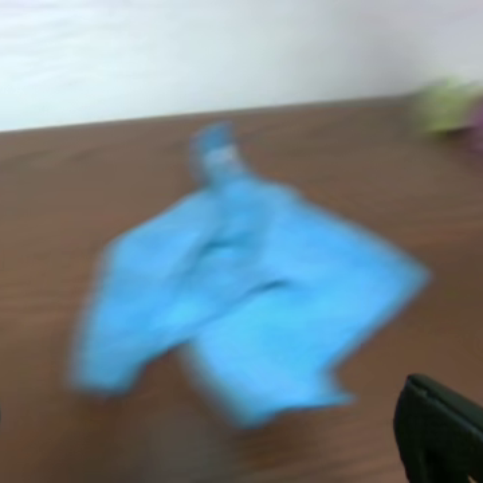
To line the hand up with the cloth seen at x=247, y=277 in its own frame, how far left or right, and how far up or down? right: 4 cm, then down: 11 cm
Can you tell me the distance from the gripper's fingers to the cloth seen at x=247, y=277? approx 26 cm
